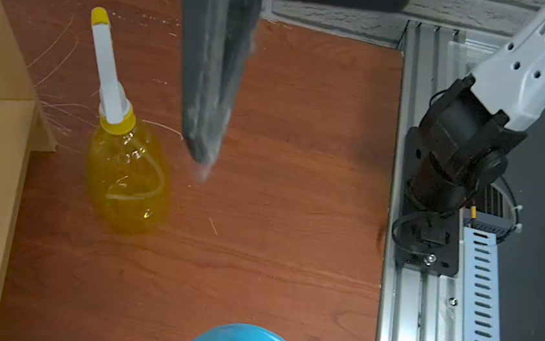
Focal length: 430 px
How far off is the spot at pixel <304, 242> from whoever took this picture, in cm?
51
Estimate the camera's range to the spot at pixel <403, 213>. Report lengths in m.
0.53
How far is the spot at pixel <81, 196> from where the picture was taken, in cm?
50
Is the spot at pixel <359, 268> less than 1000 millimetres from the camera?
yes
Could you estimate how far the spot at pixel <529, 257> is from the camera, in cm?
53
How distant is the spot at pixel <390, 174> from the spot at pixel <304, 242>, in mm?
153
